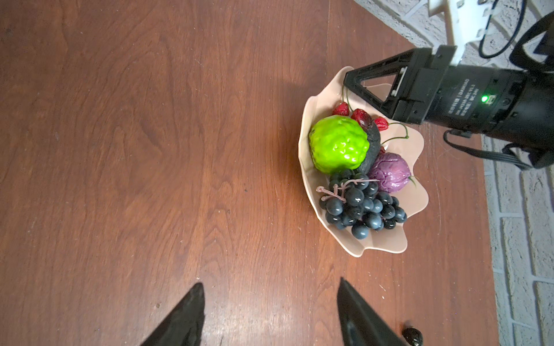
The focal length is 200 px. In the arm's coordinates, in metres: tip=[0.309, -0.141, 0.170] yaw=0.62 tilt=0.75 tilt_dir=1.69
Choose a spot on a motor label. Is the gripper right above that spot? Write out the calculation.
Motor label: pixel (463, 97)
Spot straight below the gripper: (216, 245)
Error right in the image ≈ 0.225 m
Error up in the image ≈ 0.150 m
Image right, in the arm's axes = (cos(yaw), sin(yaw)) = (cos(0.62), sin(0.62)) = (0.814, 0.581)
Image up, in the arm's axes = (-sin(yaw), cos(yaw)) = (-0.581, 0.814)
Move = error right * image right + error up * image up = 0.225 * (0.814, 0.581) + 0.150 * (-0.581, 0.814) = (0.096, 0.253) m
Target = tip + move = (0.309, -0.141) + (0.096, 0.253) = (0.405, 0.112) m
Distance to move = sqrt(0.096^2 + 0.253^2) = 0.271 m
Lined up (within 0.02 m)? 0.271 >= 0.02, so no
